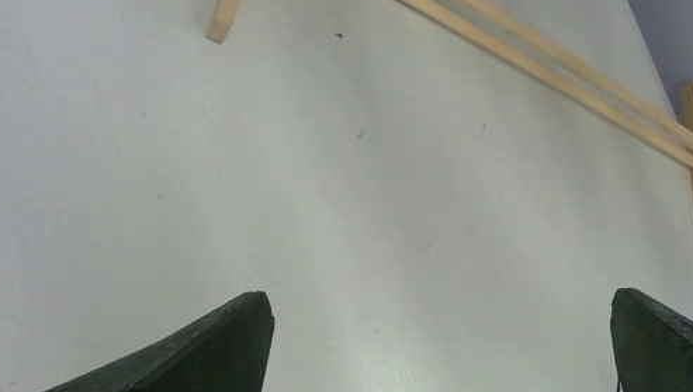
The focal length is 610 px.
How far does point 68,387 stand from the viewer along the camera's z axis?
0.094 meters

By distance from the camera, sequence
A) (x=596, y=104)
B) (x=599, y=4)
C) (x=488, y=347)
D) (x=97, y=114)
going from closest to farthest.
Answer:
(x=97, y=114), (x=488, y=347), (x=596, y=104), (x=599, y=4)

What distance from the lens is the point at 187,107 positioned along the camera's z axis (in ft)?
1.429

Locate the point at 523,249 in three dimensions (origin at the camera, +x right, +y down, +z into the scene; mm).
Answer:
(161, 48, 531)

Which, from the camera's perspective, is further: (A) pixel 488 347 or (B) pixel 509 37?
(B) pixel 509 37

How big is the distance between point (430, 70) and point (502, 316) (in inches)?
9.18

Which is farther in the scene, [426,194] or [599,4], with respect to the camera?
[599,4]

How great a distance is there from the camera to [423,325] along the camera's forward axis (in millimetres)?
453

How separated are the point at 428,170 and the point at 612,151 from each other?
0.272 m

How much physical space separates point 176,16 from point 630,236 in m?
0.479

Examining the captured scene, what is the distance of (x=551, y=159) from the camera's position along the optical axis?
0.597 meters

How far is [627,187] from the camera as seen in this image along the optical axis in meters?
0.643

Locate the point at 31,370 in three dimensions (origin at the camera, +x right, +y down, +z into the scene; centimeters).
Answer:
(-15.9, 9.0, 33.6)

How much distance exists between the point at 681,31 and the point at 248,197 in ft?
2.218

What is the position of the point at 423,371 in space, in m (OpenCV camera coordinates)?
(0.057, 0.129, 0.438)

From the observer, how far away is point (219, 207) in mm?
417

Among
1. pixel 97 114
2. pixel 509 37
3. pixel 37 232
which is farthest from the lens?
pixel 509 37

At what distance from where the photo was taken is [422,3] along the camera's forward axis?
0.569 meters

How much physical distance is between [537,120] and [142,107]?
1.240 ft

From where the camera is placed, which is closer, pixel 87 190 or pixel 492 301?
pixel 87 190

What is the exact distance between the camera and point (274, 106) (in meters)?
0.468

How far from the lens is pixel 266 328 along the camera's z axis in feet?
0.487

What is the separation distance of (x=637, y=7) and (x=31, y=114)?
78.6 cm
